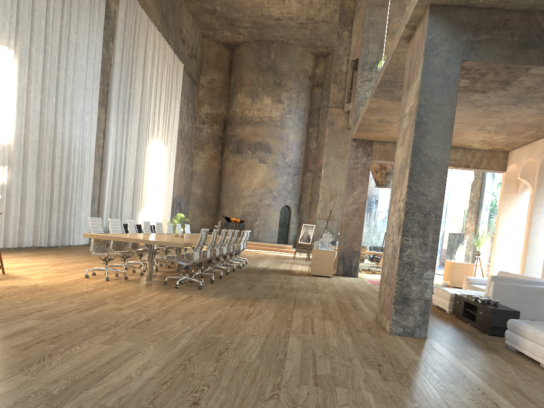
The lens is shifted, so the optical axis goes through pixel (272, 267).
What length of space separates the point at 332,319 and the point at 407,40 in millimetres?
3922

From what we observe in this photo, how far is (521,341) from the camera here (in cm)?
517

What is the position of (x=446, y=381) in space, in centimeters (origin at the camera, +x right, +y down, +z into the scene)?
(146, 96, 392)

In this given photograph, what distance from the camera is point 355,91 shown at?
13.3 metres

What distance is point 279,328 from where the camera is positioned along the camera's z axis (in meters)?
5.34

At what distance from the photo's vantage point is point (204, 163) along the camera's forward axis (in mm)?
27402

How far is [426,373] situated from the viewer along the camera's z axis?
4099 mm

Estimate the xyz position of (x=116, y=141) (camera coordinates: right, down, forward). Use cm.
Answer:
(-538, -433, 1610)

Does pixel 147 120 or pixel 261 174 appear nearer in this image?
pixel 147 120

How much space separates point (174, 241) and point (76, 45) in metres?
8.50

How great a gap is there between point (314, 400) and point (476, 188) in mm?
16032

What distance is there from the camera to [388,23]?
15.8m

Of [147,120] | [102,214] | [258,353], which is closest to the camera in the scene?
[258,353]

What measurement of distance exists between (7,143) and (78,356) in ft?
28.8

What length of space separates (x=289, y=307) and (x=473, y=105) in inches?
218

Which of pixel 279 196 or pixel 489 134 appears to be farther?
pixel 279 196

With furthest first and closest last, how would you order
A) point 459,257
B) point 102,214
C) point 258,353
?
point 459,257, point 102,214, point 258,353

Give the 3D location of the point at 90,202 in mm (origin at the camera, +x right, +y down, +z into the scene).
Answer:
(-5734, -2048, 14712)

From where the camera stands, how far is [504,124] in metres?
9.98

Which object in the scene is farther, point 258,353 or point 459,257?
point 459,257

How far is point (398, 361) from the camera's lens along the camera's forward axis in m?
4.40

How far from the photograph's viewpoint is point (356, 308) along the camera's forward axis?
7.47m

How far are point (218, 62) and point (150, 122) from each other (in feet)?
33.6
